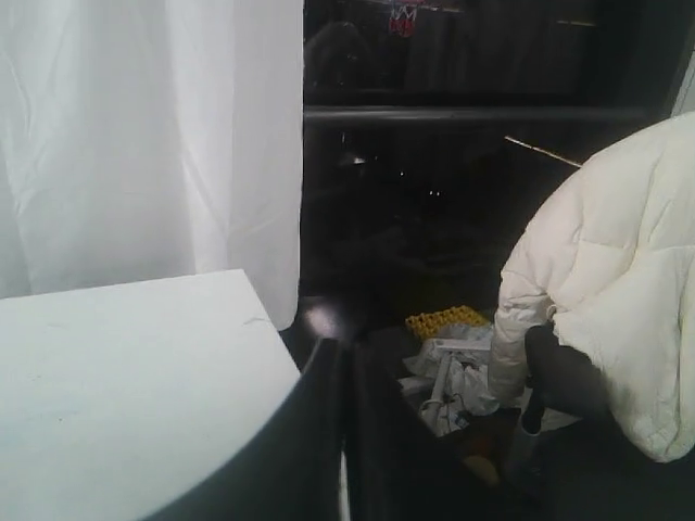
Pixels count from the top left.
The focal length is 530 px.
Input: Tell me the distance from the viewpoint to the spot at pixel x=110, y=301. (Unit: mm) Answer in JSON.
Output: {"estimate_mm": 788}
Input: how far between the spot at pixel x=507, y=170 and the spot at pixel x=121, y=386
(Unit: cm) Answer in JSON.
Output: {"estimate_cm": 188.1}
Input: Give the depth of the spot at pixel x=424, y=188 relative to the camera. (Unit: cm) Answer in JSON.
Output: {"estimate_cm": 233.7}
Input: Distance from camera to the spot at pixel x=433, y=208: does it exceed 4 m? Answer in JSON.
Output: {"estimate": false}
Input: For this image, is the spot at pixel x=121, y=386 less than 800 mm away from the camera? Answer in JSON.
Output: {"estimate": true}
